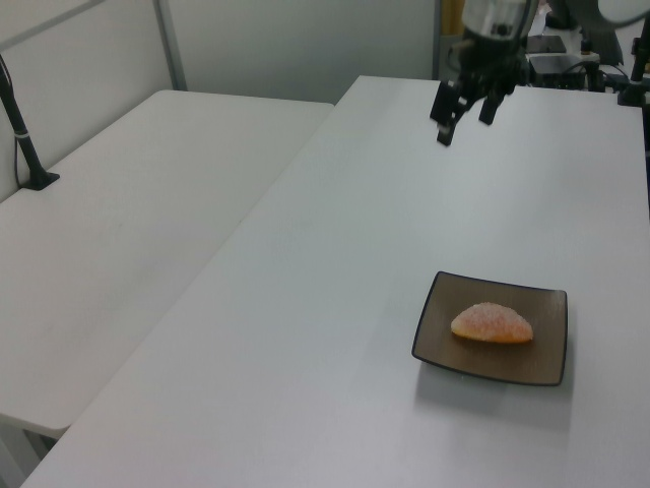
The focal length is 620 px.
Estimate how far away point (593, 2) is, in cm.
64.7
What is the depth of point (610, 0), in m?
0.639
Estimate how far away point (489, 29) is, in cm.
75.8
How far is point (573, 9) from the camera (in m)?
0.674
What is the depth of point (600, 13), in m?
0.653
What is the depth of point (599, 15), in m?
0.655
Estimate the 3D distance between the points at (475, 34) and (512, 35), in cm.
5.6
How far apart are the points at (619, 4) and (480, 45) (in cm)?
17.8
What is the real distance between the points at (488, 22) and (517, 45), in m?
0.061
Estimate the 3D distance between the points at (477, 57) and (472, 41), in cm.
2.1
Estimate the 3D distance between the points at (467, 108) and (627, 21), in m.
0.230
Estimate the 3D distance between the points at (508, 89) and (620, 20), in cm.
24.5
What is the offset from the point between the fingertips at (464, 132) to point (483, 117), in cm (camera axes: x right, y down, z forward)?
3.3, -2.6, 1.6
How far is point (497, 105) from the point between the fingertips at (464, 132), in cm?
6.0
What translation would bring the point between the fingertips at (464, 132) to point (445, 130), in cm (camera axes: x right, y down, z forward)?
-3.8, 0.6, -4.9
